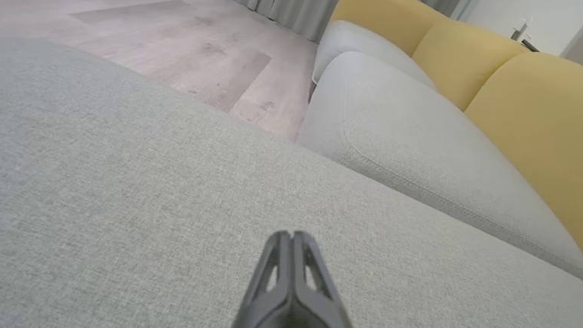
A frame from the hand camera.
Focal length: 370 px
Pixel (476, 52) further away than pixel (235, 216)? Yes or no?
Yes.

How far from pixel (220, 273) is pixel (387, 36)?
275 cm.

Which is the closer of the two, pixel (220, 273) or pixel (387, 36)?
Pixel (220, 273).

